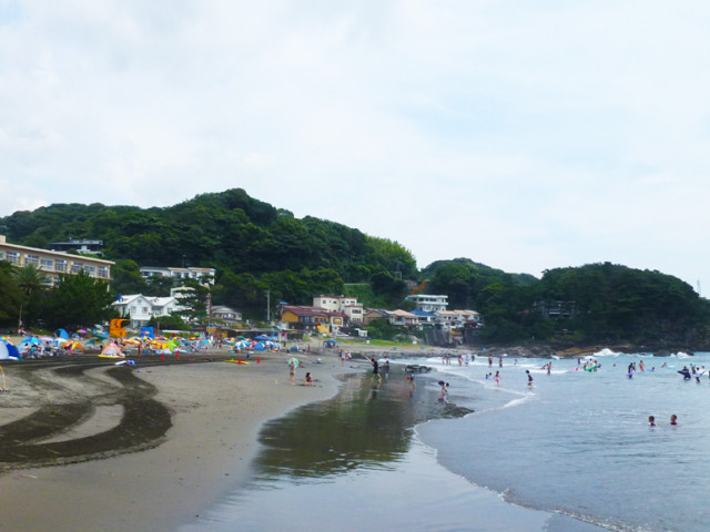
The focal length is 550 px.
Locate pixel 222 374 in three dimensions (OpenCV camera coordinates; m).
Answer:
(-7.85, 6.41, 32.84)

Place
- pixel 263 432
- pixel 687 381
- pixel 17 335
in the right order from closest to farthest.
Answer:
pixel 263 432 < pixel 17 335 < pixel 687 381

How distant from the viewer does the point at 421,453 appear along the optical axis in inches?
579

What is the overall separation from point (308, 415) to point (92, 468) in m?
10.7

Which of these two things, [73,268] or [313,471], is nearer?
[313,471]

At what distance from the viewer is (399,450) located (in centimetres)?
1484

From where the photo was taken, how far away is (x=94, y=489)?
27.9 ft

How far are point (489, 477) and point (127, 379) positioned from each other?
57.3 feet

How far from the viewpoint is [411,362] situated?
70188 mm

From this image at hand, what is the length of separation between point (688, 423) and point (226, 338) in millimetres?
55914

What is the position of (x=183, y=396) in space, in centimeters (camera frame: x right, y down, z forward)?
(-649, 494, 2100)

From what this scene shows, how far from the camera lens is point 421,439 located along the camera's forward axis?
1700 cm

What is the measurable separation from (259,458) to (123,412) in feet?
17.6

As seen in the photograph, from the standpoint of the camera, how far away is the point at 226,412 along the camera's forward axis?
60.4 ft

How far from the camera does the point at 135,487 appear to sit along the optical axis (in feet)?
29.3

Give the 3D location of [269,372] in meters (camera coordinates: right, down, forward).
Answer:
(-5.78, 7.20, 37.28)

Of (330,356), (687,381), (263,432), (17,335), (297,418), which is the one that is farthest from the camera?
(330,356)

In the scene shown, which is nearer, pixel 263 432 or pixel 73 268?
pixel 263 432

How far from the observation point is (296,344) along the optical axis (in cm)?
7275

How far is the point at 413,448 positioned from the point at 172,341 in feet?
128

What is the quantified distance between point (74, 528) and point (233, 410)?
481 inches

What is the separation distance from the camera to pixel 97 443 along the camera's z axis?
11.4m

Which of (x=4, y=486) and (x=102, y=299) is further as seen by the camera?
(x=102, y=299)
